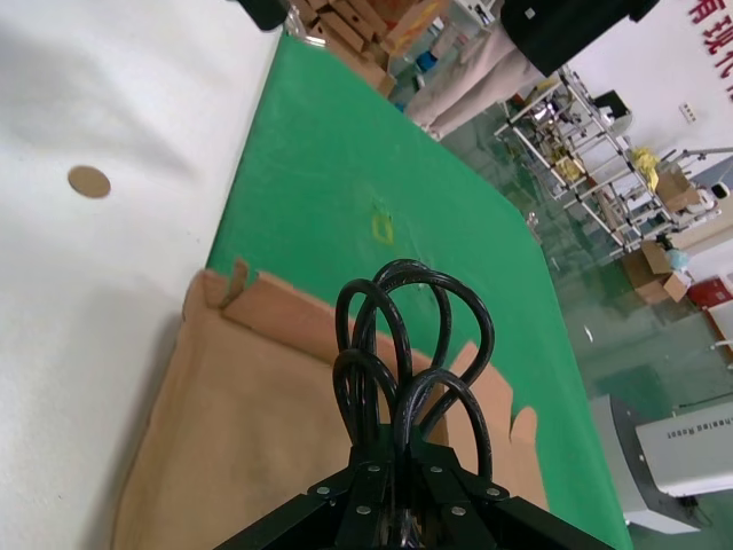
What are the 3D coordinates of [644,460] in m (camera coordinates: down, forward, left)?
(0.825, 2.006, -1.244)

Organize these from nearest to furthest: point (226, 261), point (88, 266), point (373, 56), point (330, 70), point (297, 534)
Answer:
point (297, 534), point (88, 266), point (226, 261), point (330, 70), point (373, 56)

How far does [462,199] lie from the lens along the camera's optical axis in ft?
2.337

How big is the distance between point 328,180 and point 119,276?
0.256m

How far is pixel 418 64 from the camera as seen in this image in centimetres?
360.8

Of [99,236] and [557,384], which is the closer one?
[99,236]

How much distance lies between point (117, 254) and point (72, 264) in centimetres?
2.7

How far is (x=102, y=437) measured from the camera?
0.235 m

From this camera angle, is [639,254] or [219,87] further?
[639,254]

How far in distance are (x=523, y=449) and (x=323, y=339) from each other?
0.299 m

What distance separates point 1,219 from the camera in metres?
0.253

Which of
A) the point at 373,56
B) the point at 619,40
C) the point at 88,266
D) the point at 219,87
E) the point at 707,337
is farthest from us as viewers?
the point at 707,337

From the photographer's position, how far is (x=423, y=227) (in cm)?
58.3

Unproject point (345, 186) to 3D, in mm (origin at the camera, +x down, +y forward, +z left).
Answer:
(-103, 506, 27)

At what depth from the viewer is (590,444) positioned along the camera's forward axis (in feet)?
1.991

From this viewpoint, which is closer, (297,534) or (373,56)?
(297,534)

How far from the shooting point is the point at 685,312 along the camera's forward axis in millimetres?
5691

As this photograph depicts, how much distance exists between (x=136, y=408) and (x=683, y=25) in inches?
218.74

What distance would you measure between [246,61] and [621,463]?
2.098 metres

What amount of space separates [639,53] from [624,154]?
4.289 ft

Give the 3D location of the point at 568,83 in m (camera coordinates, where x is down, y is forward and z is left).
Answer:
(-1.707, 3.902, -1.750)

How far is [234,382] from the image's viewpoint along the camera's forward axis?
295 millimetres

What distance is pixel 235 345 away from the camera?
30.8 centimetres
